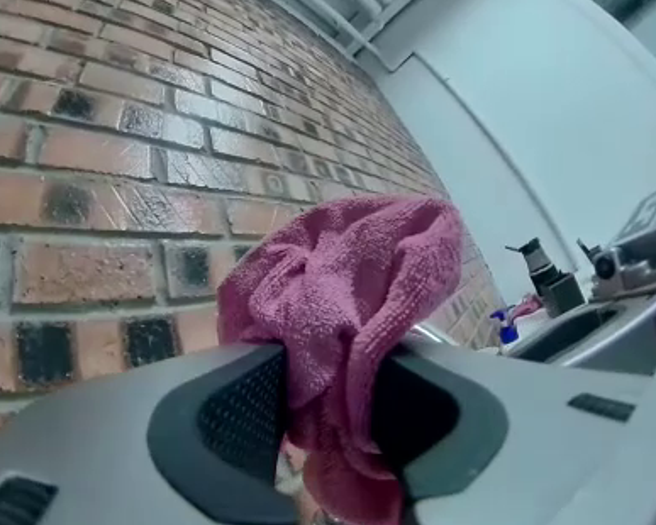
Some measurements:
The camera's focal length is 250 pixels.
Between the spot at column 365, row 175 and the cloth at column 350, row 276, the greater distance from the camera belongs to the spot at column 365, row 175.
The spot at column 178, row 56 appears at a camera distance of 29cm.
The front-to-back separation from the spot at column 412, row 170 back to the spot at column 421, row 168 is 15cm.
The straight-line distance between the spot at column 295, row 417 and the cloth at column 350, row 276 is 6cm.
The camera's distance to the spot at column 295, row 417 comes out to 9cm.
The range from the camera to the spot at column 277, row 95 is 46cm.
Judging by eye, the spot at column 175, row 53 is 29cm from the camera.
